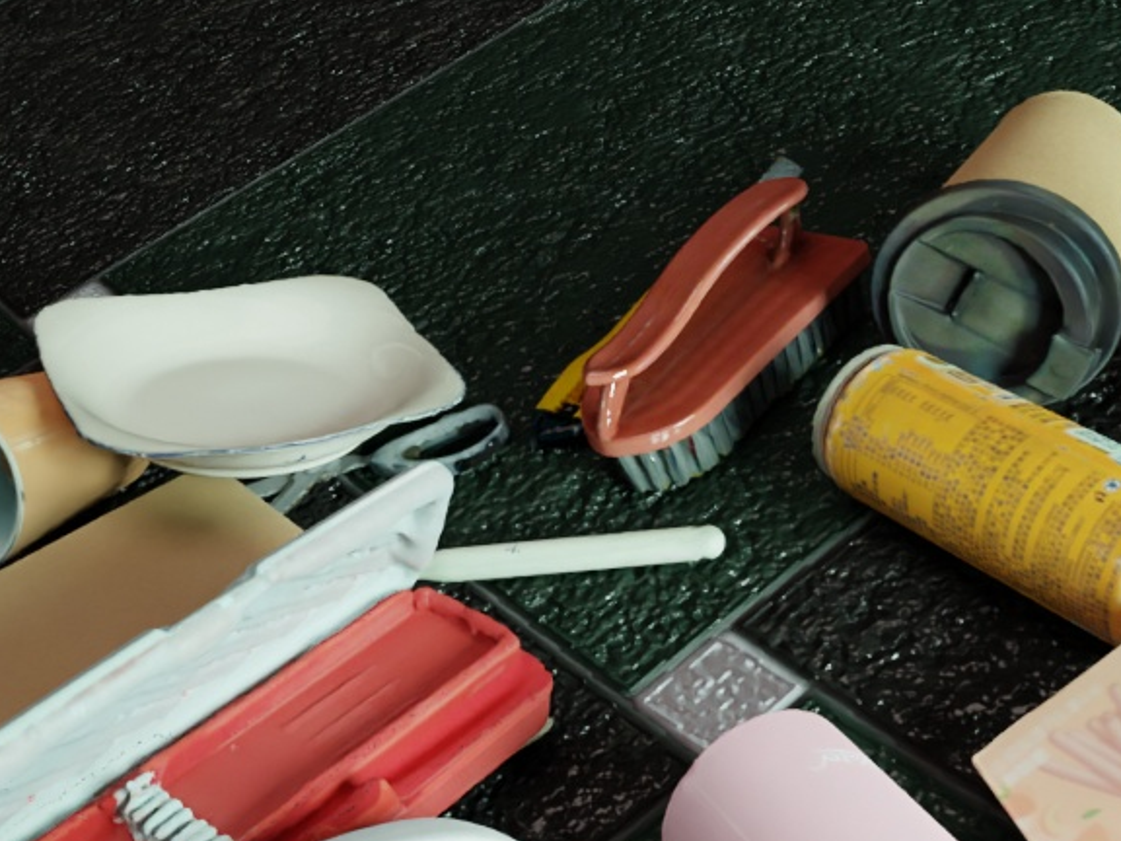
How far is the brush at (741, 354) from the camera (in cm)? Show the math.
Opposite edges: (860, 240), (635, 487)
Actual span across the line of sight ≈ 13.4 cm
Apparent span = sqrt((860 - 635)^2 + (487 - 240)^2) = 334 px
Focal length ≈ 1790 px
Distance from the camera = focal length * actual span / apparent span = 1790 * 13.4 / 334 = 71.8 cm
